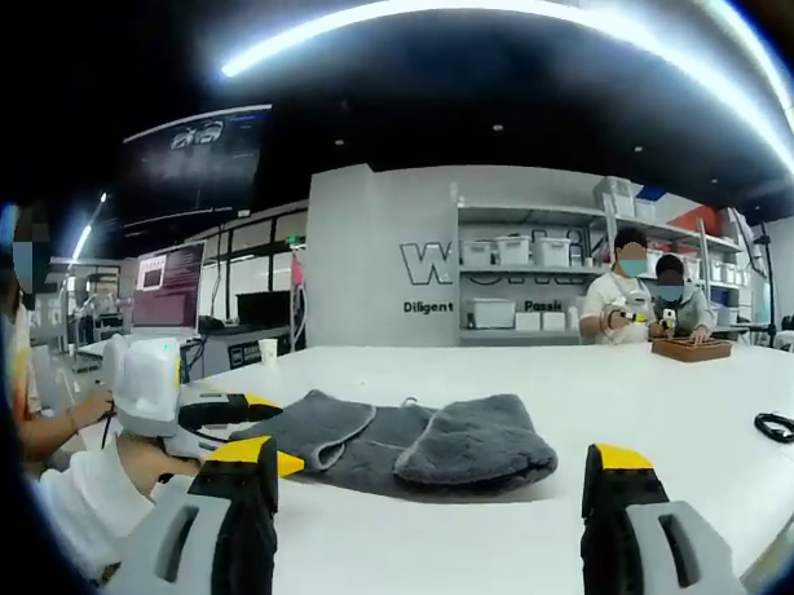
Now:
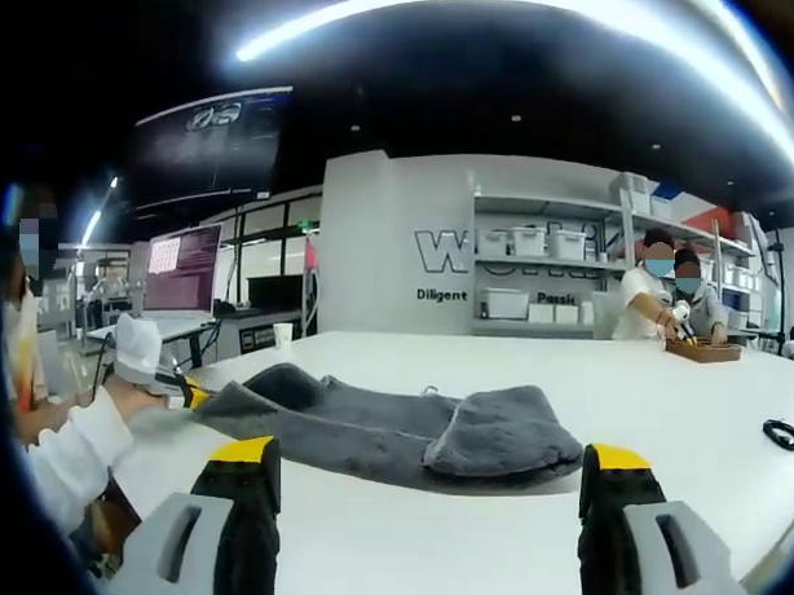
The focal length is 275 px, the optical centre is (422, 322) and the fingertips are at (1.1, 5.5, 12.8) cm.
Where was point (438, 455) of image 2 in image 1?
[407, 463]
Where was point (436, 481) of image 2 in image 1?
[406, 489]
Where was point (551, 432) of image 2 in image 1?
[523, 439]
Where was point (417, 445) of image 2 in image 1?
[389, 454]
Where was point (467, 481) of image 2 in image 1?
[435, 489]
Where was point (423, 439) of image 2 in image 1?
[396, 448]
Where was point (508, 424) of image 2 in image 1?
[480, 432]
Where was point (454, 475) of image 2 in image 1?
[422, 483]
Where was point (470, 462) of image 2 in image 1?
[437, 470]
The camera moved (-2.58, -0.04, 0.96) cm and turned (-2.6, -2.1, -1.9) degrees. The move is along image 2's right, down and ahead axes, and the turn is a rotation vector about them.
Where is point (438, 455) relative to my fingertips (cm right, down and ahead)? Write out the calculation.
In image 1: (407, 463)
Lens distortion: too large to triangulate
Depth by eye ≈ 24.9 cm
Right of the camera ≈ 1.6 cm
Down from the camera ≈ 13.2 cm
From the fingertips = (right, down, depth) − fingertips = (1.6, 13.2, 24.9) − (1.1, 5.5, 12.8) = (0.5, 7.7, 12.1) cm
Would the fingertips close on that exact spot? no
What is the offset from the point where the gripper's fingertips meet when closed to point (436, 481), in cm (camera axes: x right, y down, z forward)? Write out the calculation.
In image 1: (406, 489)
Lens distortion: too large to triangulate
Depth by eye ≈ 24.1 cm
Right of the camera ≈ 1.4 cm
Down from the camera ≈ 15.9 cm
From the fingertips = (right, down, depth) − fingertips = (1.4, 15.9, 24.1) − (1.1, 5.5, 12.8) = (0.3, 10.4, 11.3) cm
Would the fingertips close on that exact spot? no
